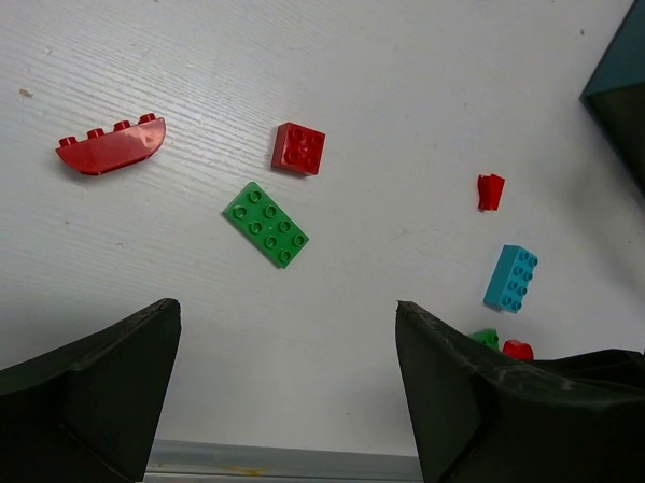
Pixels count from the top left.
**Look at the red lego at column 104, row 153: is the red block at column 492, row 183 to its left or its right in the photo?**
Right.

**Suppose the gripper extends 60 centimetres forward. Do the fingertips end up short of the point level with the red block at column 492, row 183? (Y/N)**
N.

**When the red block at column 492, row 183 is moved over to the red lego at column 104, row 153, does it end up farther from the camera or closer to it?**
Closer.

